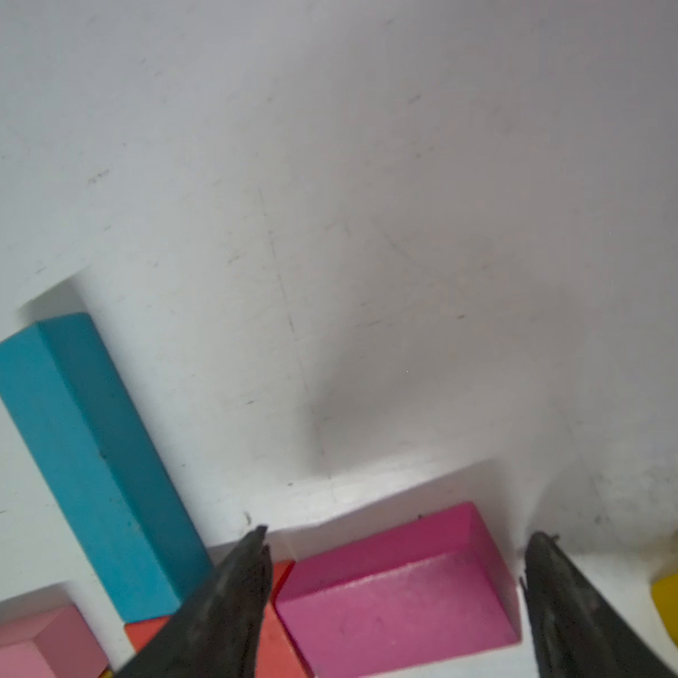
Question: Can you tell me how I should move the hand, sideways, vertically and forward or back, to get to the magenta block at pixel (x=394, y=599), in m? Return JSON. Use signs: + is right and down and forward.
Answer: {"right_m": 0.002, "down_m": 0.008, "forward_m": -0.005}

